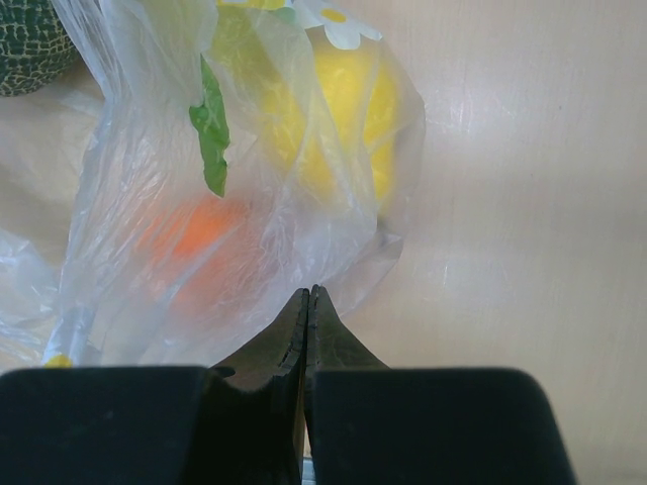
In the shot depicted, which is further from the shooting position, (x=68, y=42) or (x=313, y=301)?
(x=68, y=42)

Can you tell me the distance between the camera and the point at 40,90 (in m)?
0.254

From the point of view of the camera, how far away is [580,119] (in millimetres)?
233

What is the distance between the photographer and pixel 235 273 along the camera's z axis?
25.0 cm

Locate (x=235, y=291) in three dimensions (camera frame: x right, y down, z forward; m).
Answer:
(-0.057, 0.029, 0.254)

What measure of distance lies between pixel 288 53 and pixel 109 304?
19.7 centimetres

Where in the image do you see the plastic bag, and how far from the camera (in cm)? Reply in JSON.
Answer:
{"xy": [131, 202], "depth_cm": 25.1}

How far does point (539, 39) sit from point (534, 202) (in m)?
0.093

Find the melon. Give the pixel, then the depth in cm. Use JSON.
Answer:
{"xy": [25, 45], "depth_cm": 19.6}

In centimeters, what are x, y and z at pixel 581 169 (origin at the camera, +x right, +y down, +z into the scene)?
(15.5, -4.6, 23.9)

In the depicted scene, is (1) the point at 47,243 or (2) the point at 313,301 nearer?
(2) the point at 313,301

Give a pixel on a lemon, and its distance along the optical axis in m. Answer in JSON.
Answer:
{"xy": [344, 111], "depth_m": 0.194}

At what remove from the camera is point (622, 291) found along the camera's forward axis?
252 mm

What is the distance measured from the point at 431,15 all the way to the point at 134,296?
0.827 ft

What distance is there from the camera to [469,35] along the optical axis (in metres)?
0.228

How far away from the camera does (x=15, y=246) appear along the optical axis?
277mm

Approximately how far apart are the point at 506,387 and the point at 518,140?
24.0 cm

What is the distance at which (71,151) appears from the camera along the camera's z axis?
26.2 cm

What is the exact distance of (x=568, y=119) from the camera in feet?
0.765

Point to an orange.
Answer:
(197, 232)

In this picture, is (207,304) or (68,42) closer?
(68,42)
